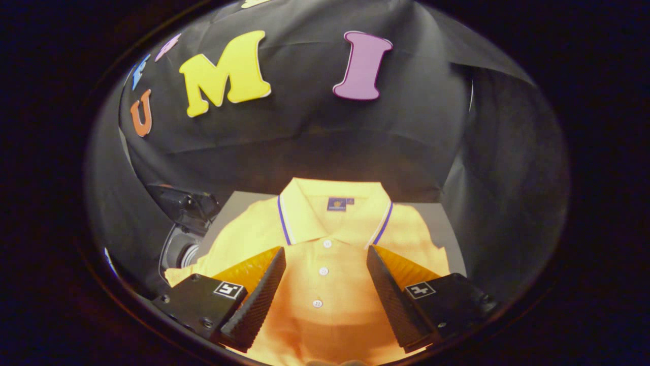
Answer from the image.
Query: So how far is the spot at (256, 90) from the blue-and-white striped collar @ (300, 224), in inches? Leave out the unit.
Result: 18.3
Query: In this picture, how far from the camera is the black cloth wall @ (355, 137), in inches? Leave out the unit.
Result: 20.1
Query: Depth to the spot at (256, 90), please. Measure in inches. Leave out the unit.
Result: 14.7
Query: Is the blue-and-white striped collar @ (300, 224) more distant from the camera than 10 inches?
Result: nope
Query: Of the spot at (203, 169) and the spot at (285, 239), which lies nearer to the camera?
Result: spot at (285, 239)
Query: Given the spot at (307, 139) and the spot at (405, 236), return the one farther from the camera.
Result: spot at (307, 139)
